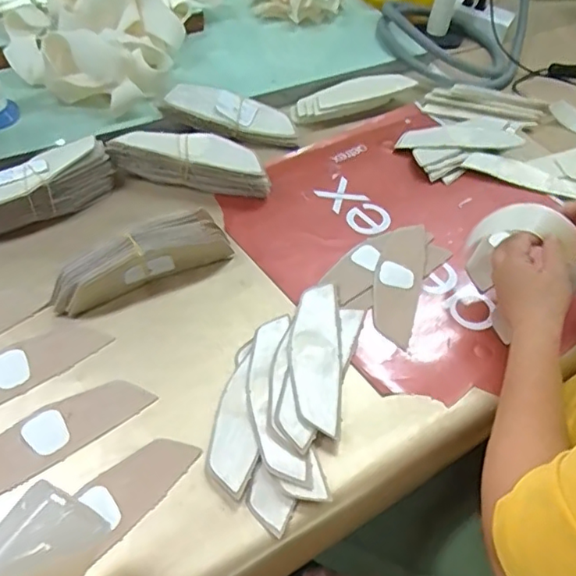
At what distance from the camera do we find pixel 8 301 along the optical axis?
1.886 feet

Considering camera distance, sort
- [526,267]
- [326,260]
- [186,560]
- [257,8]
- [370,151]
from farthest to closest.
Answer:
[257,8], [370,151], [326,260], [526,267], [186,560]

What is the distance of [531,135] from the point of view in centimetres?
82.2

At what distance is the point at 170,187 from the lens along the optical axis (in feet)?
2.196

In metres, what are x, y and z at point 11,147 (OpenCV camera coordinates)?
(-0.338, -0.172, 0.700)

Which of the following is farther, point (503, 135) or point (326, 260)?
point (503, 135)

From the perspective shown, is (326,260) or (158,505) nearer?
(158,505)

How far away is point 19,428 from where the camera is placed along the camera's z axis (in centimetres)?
49.0

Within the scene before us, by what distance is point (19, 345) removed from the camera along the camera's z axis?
547mm

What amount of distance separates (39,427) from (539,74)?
0.905 meters

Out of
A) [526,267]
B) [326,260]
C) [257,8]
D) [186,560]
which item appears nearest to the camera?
[186,560]

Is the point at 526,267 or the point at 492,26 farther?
the point at 492,26

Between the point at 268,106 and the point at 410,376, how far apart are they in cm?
40.3

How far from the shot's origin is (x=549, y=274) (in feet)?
1.802

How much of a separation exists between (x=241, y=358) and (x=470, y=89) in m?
0.551

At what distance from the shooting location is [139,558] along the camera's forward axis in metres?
0.440

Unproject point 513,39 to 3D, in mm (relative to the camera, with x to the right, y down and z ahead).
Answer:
(386, -425, 980)

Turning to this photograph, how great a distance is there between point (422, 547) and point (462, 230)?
1.187 feet

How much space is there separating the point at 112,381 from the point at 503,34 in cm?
86.4

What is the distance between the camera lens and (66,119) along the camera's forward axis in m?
0.708

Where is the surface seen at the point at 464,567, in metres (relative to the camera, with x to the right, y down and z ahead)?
(0.172, 0.272, 0.558)

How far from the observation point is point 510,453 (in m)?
0.483

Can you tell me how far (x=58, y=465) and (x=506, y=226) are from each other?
499mm
